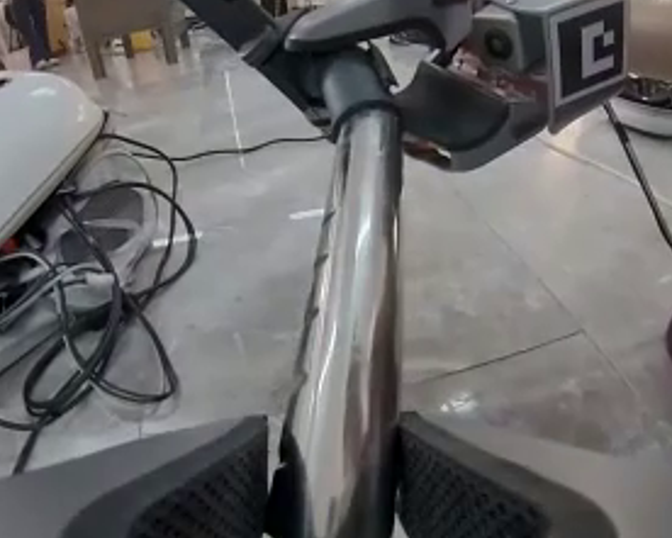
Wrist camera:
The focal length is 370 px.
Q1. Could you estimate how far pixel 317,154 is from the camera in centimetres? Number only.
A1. 63.0

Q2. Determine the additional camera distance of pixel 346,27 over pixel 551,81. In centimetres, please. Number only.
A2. 2.4

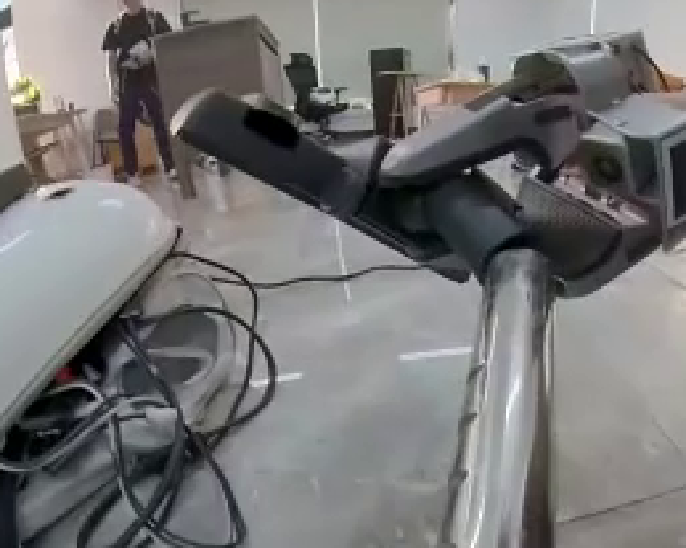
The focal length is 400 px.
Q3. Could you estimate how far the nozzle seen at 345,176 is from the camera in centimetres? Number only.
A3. 24.4

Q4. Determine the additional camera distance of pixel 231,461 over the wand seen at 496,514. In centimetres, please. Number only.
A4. 26.2

